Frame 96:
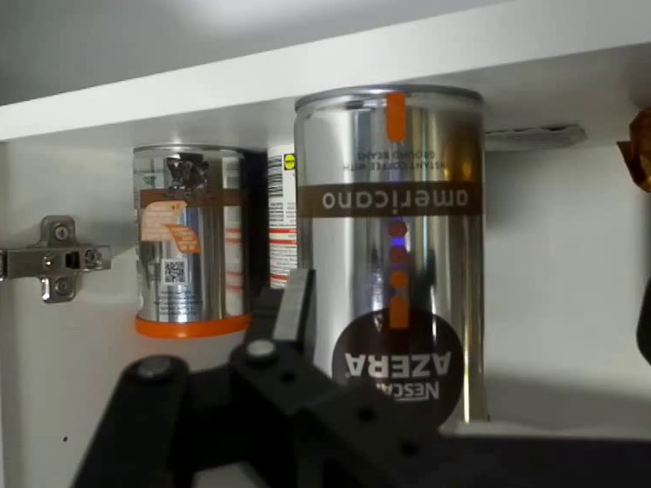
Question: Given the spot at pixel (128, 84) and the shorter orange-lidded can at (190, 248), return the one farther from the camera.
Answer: I'd go with the shorter orange-lidded can at (190, 248).

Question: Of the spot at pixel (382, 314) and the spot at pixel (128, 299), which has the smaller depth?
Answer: Looks like the spot at pixel (382, 314).

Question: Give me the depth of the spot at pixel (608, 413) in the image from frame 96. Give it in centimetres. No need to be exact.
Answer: It's roughly 40 centimetres from the lens.

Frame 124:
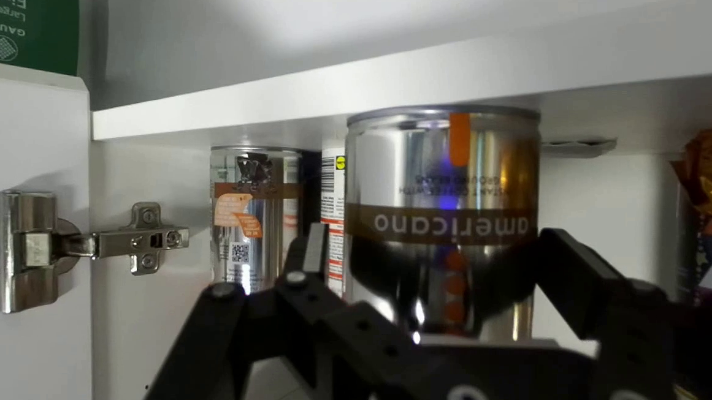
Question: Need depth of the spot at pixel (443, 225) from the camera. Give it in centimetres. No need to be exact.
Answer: Around 14 centimetres.

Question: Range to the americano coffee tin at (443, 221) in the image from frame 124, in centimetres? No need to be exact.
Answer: Close to 14 centimetres.

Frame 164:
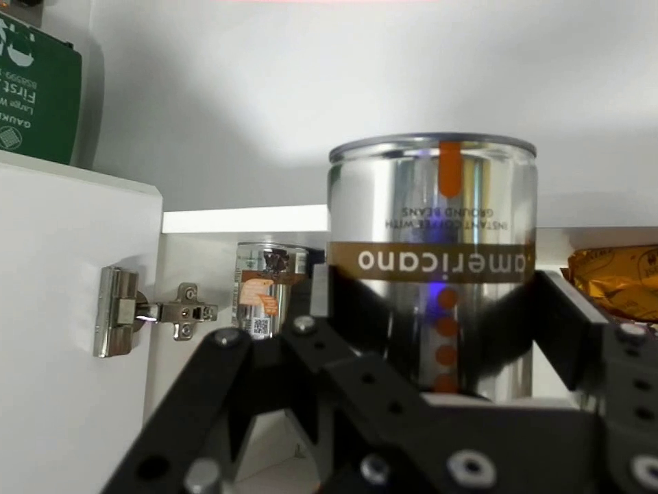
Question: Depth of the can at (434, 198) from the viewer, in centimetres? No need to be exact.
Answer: Depth: 14 centimetres.

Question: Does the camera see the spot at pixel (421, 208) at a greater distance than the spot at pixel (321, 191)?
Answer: No.

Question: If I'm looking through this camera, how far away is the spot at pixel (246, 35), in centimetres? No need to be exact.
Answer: I'd say 75 centimetres.

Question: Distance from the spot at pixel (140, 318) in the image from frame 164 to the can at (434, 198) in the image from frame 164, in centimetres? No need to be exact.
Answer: approx 31 centimetres

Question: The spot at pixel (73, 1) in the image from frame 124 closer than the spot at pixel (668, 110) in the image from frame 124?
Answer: No.

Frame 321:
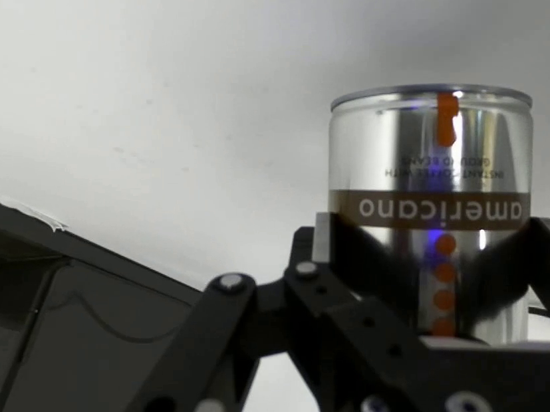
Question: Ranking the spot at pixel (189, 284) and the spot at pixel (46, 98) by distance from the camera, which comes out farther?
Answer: The spot at pixel (189, 284), by depth.

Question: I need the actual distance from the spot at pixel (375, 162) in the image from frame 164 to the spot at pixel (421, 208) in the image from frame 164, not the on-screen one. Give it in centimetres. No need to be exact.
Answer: Looks like 2 centimetres.

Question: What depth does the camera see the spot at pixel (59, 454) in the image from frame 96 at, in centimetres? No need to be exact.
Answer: Somewhere near 36 centimetres.

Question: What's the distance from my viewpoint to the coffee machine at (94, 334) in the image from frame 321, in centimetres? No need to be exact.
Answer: Somewhere near 48 centimetres.

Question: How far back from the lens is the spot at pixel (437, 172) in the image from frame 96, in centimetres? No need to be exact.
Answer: The camera is 20 centimetres from the spot at pixel (437, 172) in the image from frame 96.

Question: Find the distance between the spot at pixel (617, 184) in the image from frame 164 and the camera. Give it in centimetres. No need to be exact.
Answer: It's 46 centimetres away.

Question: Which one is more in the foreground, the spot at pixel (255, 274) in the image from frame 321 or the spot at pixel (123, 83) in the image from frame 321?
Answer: The spot at pixel (123, 83) in the image from frame 321.

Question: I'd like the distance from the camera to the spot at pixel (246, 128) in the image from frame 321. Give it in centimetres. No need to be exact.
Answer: About 26 centimetres from the camera.

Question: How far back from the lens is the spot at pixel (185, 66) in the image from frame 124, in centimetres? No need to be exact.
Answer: It's about 66 centimetres away.

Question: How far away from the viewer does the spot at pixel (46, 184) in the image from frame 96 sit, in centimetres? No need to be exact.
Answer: About 35 centimetres from the camera.

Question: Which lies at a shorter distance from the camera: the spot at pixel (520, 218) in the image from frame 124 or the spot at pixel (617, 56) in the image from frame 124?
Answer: That would be the spot at pixel (617, 56) in the image from frame 124.

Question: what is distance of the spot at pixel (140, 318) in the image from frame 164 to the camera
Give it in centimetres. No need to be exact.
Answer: 38 centimetres or so.

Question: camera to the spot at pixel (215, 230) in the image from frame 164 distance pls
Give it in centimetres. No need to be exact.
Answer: Estimated at 37 centimetres.

